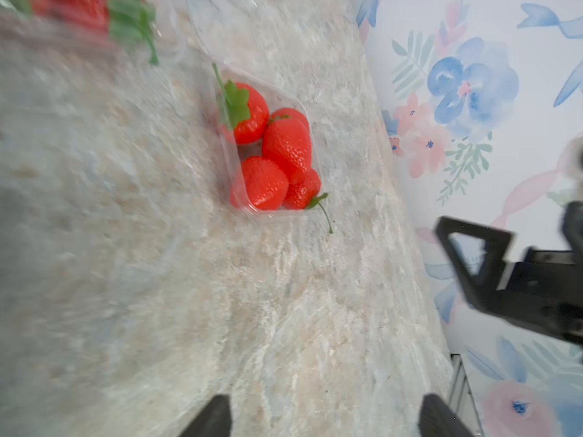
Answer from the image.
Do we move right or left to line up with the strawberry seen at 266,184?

left

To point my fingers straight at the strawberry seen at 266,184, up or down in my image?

up

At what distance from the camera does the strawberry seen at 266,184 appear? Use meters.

0.202 metres

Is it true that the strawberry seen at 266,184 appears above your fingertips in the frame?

yes

